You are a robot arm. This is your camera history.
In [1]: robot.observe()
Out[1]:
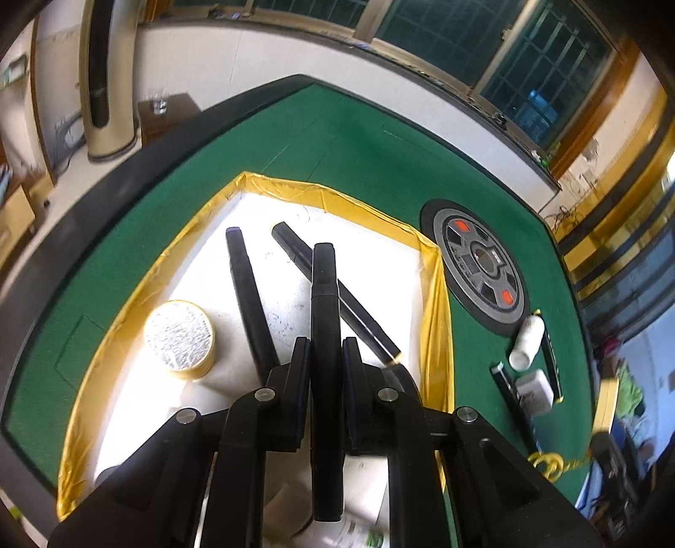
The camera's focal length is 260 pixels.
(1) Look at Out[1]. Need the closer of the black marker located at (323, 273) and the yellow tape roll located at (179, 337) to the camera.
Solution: yellow tape roll
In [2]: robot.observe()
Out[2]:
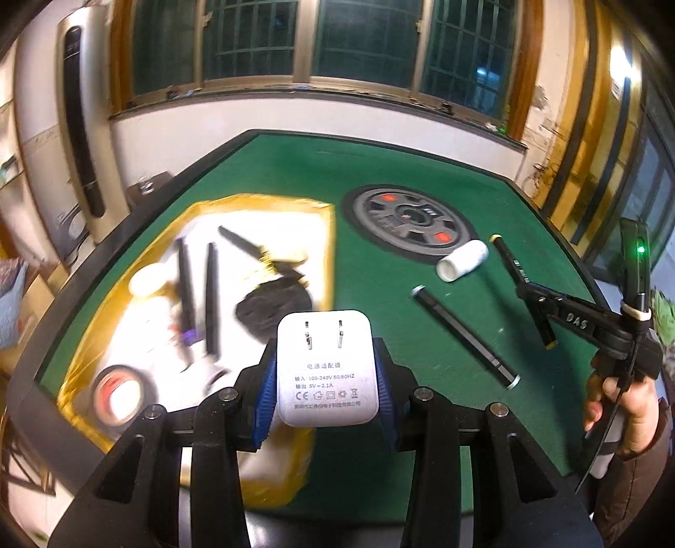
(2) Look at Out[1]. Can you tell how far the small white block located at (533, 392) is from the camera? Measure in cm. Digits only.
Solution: 18.4
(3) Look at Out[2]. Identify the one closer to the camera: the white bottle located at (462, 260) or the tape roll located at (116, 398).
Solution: tape roll
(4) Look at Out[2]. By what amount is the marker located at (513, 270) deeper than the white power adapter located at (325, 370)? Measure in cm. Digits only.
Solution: 13.2
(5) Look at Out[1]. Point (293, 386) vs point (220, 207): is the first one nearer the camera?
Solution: Yes
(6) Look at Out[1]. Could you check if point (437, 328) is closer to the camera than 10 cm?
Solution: No
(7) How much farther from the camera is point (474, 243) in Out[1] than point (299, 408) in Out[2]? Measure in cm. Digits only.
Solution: 23.8
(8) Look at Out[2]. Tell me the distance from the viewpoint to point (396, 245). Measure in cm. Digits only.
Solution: 32.4
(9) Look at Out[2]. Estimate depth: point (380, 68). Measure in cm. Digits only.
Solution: 111.4
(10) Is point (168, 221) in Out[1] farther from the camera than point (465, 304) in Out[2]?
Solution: No
